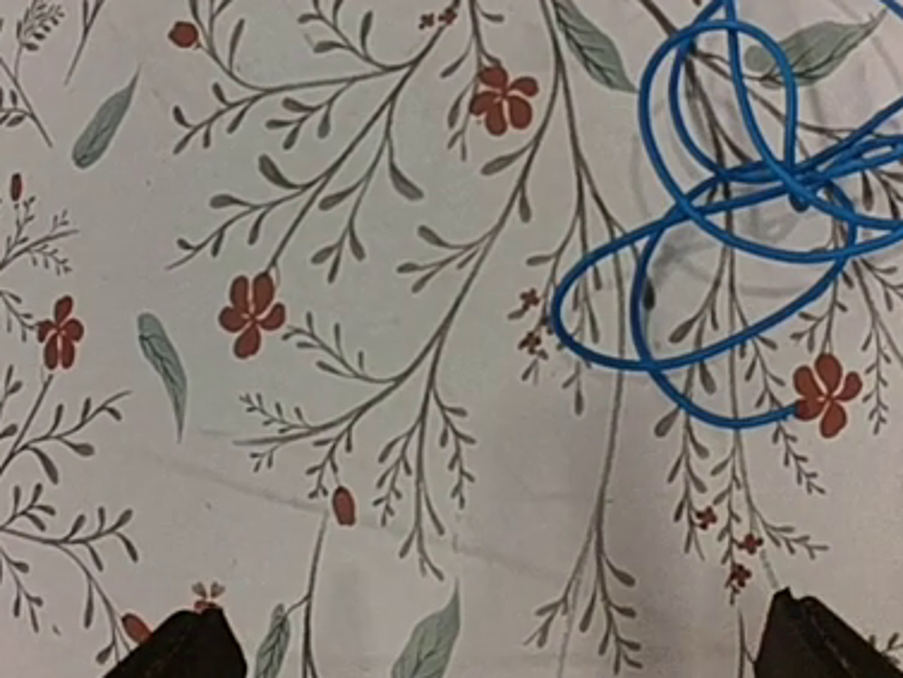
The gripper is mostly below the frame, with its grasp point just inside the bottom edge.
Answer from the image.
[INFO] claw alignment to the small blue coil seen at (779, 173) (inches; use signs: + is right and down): +2.1, -1.4
